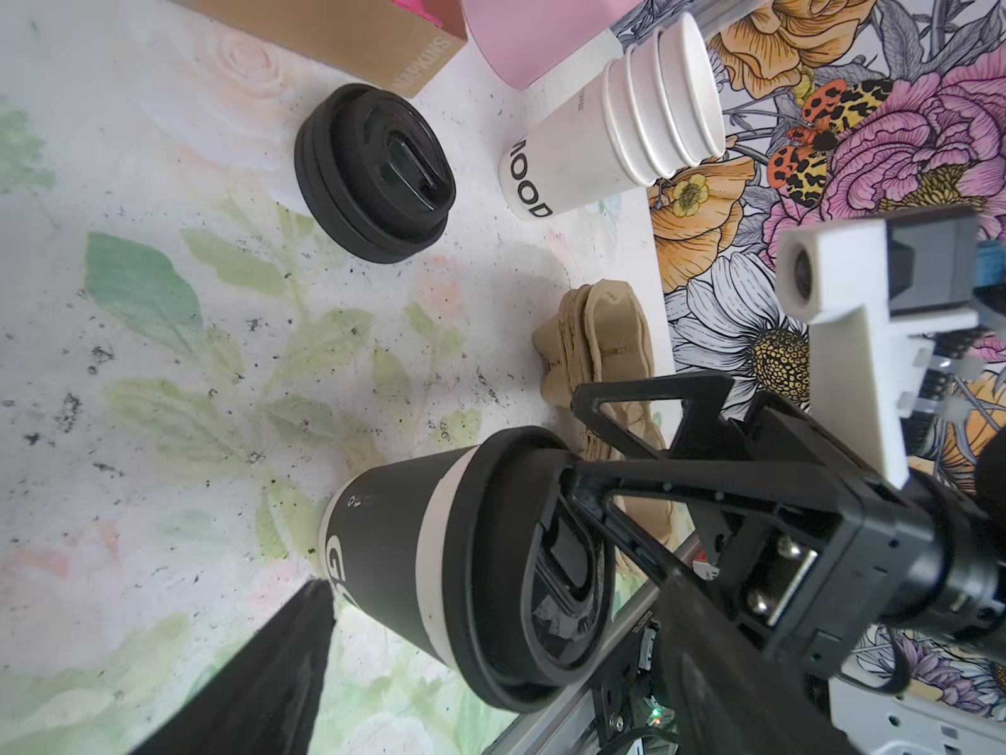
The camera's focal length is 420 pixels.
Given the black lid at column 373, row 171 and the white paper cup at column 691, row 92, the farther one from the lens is the white paper cup.
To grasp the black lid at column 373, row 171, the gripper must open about three inches.
